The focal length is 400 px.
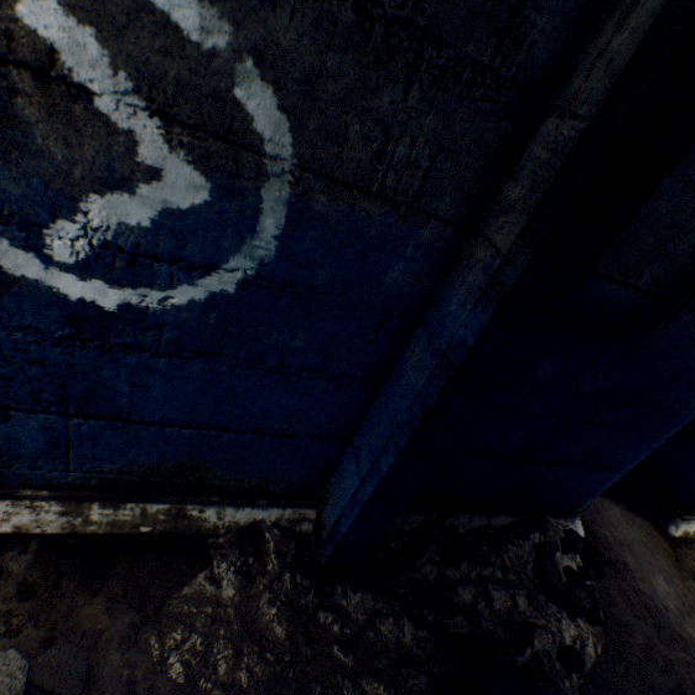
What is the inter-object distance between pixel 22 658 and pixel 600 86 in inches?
86.3

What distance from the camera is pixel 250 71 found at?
0.83 metres

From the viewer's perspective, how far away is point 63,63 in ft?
2.54

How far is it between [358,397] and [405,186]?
785 mm

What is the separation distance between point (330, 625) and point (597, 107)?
1.94 metres

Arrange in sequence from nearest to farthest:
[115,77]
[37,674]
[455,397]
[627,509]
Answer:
[115,77], [455,397], [37,674], [627,509]

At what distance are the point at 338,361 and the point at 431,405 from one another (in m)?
0.38

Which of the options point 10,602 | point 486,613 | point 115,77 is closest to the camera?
point 115,77

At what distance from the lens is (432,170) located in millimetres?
1021

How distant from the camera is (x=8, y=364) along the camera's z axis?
1175 mm

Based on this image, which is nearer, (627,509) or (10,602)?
(10,602)

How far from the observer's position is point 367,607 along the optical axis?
5.62 feet

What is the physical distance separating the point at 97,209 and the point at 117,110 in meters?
0.23

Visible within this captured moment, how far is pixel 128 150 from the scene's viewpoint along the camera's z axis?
34.8 inches

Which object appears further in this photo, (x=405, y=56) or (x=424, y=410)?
(x=424, y=410)

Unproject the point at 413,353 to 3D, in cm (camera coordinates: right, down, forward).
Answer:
(22, 2, 134)

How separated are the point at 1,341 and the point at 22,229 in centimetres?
37

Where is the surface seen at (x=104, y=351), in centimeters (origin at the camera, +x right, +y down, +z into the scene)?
(-72, 1, 120)

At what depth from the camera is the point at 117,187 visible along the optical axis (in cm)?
93

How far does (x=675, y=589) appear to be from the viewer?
8.37 ft

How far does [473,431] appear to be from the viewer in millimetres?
1787

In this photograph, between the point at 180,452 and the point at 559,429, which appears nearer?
the point at 180,452

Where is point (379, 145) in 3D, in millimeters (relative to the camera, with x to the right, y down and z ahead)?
(80, -494, 962)
